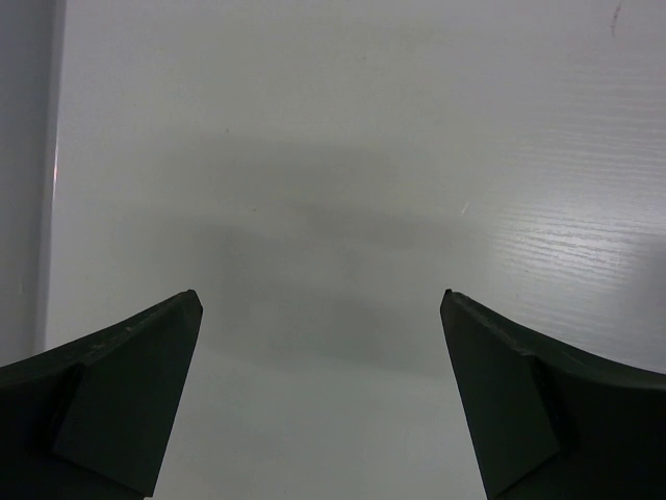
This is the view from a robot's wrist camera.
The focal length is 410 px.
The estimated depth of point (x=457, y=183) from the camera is 217 millimeters.
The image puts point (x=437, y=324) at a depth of 225 millimeters.
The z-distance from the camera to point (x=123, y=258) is 280 millimeters.
